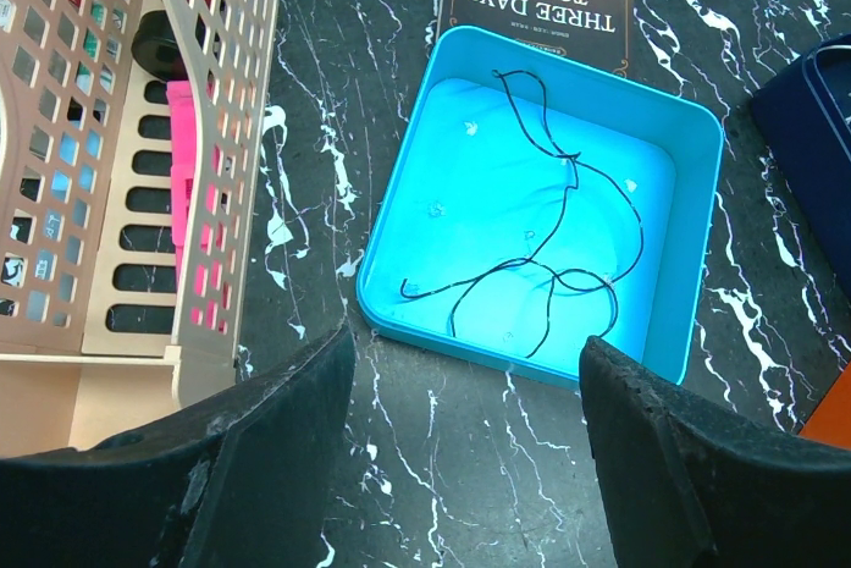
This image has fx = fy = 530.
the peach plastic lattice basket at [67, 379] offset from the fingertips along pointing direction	2.1in
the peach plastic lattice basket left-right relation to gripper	left
